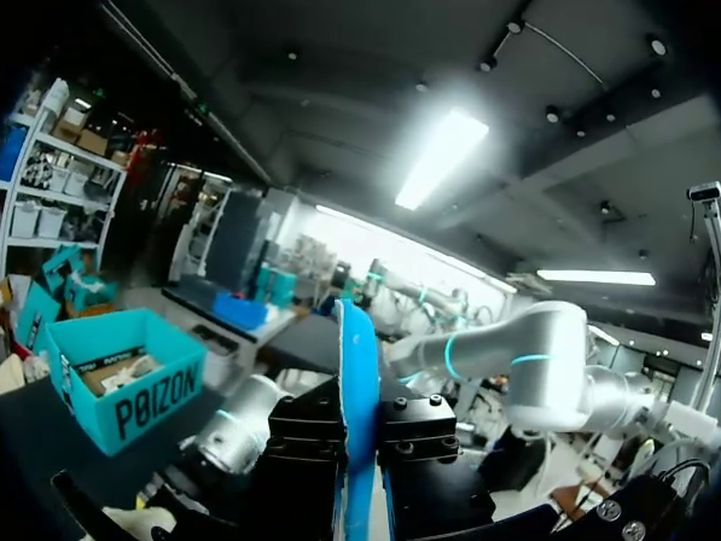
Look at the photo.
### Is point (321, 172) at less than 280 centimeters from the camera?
No

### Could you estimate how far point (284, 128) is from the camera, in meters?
3.727 meters

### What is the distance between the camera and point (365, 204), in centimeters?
495.5 centimeters

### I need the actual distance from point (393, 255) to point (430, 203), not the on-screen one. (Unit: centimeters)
125.7 centimeters

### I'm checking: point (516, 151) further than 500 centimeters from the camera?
No

